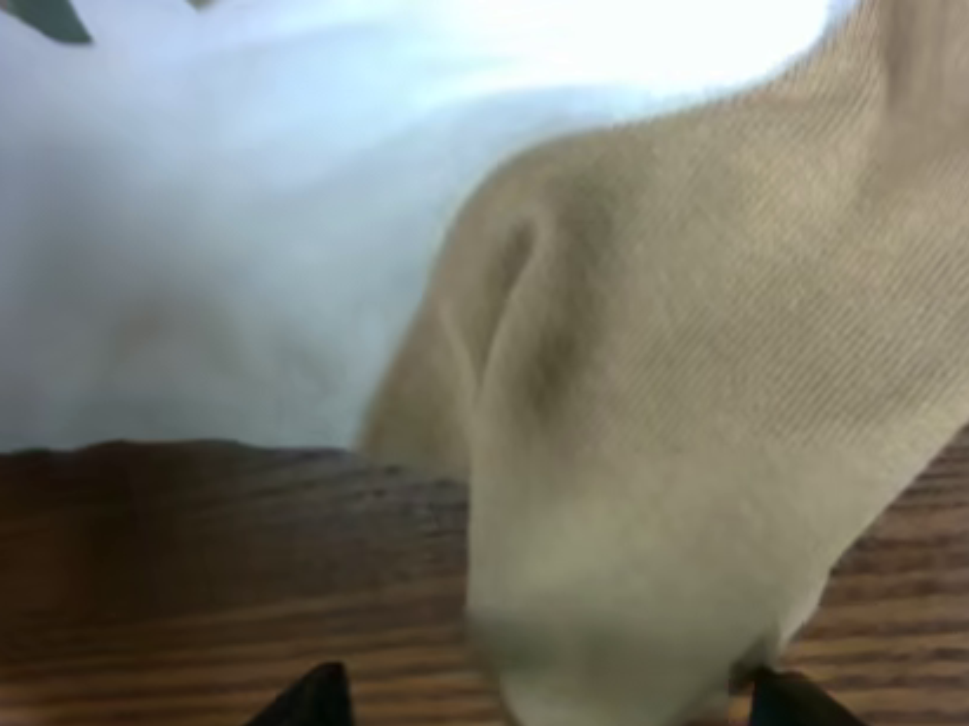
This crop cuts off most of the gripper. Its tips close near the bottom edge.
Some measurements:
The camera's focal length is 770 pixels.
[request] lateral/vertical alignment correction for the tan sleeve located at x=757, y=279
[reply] 21 millimeters right and 50 millimeters up
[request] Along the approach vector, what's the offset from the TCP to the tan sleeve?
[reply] around 14 millimeters
